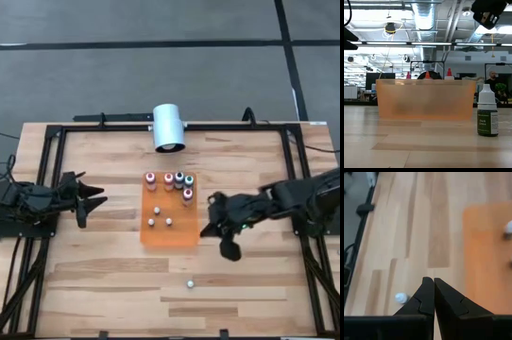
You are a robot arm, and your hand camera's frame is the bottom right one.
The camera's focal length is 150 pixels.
Q: how far is the lone bottle at (402, 297) from the spot at (443, 225) in real life
In meters, please.
A: 0.190 m
Q: Give the depth of the spot at (402, 223) relative to the camera. In meters, please.
A: 0.390 m
Q: What is the distance between the spot at (462, 256) and the spot at (350, 304), measured point to point, in meters?
A: 0.263 m
Q: For the log: distance between the spot at (393, 195) and the spot at (405, 296), in meters?
A: 0.313 m
Q: If I'm looking through this camera, how far away is the lone bottle at (402, 297), in meters?
A: 0.264 m
Q: Let me know whether the spot at (443, 225) is farther from the camera than 0.46 m. (Y/N)
A: N
Q: Give me the range from the camera to the spot at (425, 205). In meters, please.
A: 0.397 m
Q: In terms of distance from the camera, by what margin does the spot at (350, 304) exceed the spot at (405, 296), in meters?
A: 0.050 m
